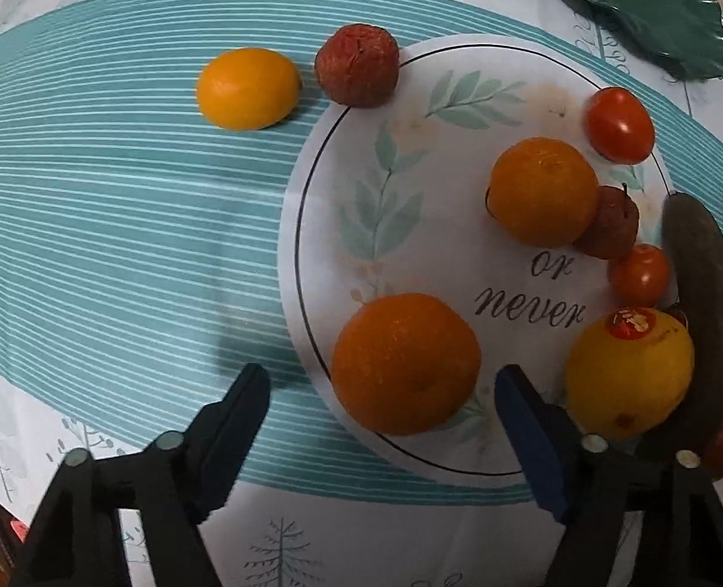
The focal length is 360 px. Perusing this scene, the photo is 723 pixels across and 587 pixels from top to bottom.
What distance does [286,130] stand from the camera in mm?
125

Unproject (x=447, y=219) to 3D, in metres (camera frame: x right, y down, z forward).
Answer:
(0.032, -0.028, 0.130)

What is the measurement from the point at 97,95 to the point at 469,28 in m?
0.18

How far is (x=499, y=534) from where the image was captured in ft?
0.46

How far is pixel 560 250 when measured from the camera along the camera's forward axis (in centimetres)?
13.3

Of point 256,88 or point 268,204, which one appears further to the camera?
point 268,204

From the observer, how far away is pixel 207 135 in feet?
0.41

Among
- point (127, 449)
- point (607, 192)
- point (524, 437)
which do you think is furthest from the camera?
point (127, 449)

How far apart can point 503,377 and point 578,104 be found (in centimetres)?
13.1

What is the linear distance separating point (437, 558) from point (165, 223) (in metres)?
0.20

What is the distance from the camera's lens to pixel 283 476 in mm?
134

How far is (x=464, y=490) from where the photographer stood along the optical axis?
0.452 ft

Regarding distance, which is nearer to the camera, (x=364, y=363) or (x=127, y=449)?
(x=364, y=363)

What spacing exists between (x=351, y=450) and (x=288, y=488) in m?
0.03

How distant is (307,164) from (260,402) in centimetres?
8.6

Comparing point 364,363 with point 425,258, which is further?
point 425,258

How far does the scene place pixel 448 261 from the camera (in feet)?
0.43

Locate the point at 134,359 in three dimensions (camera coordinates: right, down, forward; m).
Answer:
(-0.096, 0.029, 0.128)

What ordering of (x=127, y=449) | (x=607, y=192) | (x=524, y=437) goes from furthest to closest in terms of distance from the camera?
(x=127, y=449) > (x=607, y=192) > (x=524, y=437)

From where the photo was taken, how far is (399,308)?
102 millimetres

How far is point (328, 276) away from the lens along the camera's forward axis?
0.424ft

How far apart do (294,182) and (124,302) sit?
87 mm

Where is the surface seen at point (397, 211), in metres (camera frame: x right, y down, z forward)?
(0.013, -0.030, 0.129)
